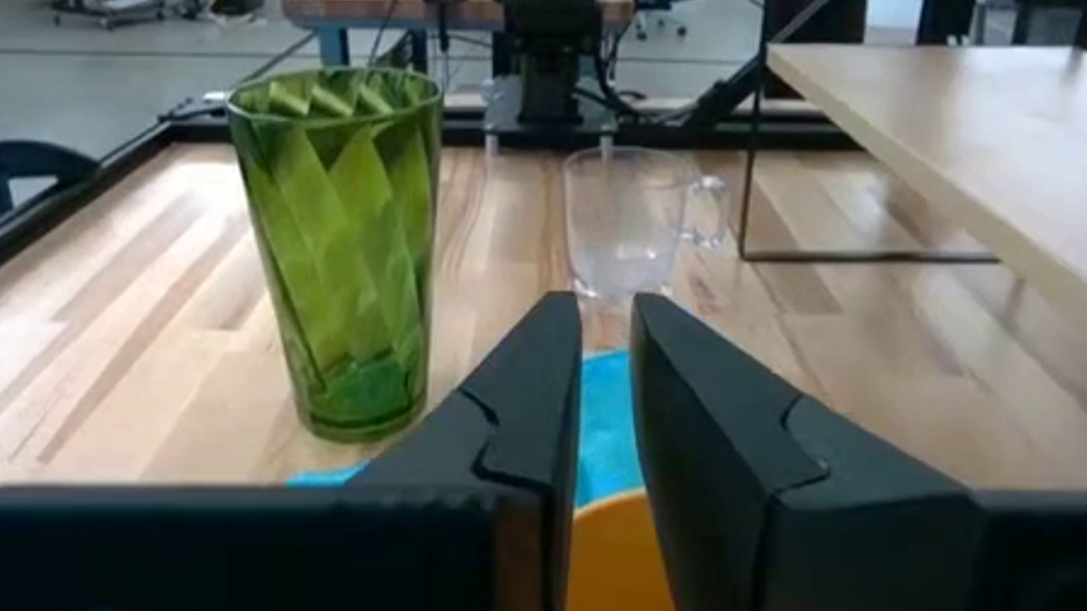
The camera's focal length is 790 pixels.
To bring the thin handle @ [702, 238] horizontally closer to the green tumbler @ [336, 127], is moving it rightward in the image the wrong way? Yes
From the camera's view, does putting your hand on the left side of the green tumbler @ [336, 127] and pushing move the green tumbler @ [336, 127] toward the thin handle @ [702, 238]? Yes
